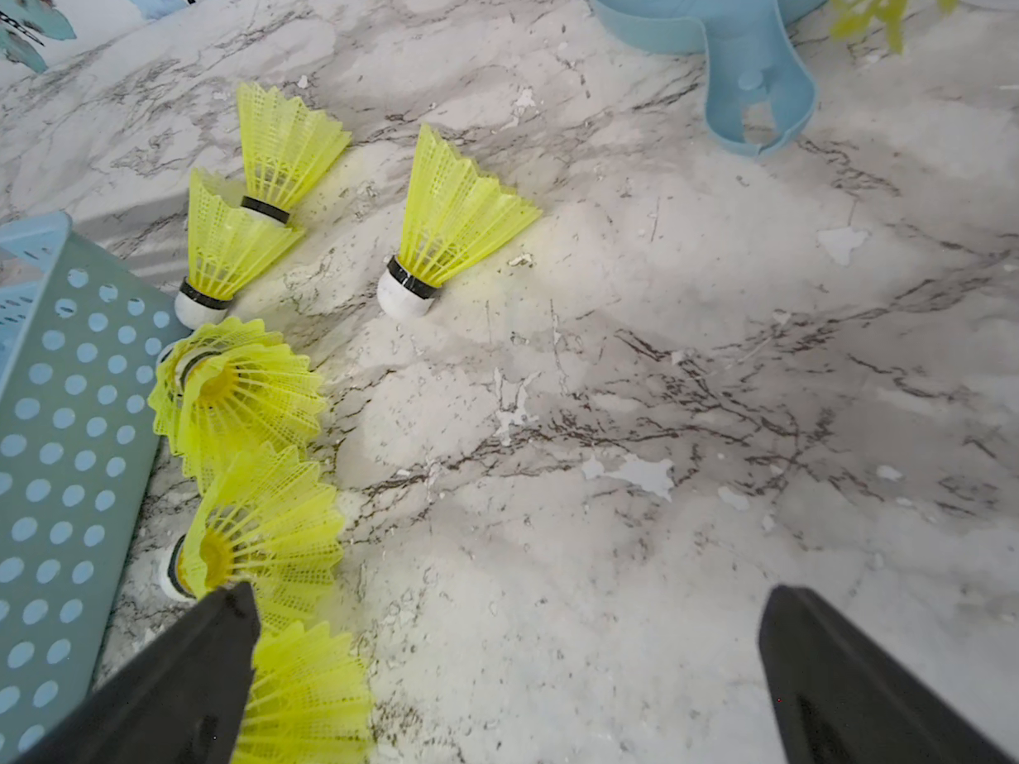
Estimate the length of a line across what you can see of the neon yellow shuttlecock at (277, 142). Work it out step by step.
Real span ≈ 6.2 cm
Edges: (242, 205), (301, 101)
Span in pixels = √((301 - 242)² + (205 - 101)²) = 120 px
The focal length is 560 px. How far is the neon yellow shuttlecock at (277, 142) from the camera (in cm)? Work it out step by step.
Distance from the camera = focal length × real span / span in pixels = 560 × 6.2 / 120 = 28.9 cm
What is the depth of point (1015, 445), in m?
0.163
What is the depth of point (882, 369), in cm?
18.4
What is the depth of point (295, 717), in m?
0.195
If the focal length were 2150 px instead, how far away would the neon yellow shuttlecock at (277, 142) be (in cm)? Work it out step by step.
Distance from the camera = focal length × real span / span in pixels = 2150 × 6.2 / 120 = 111.1 cm
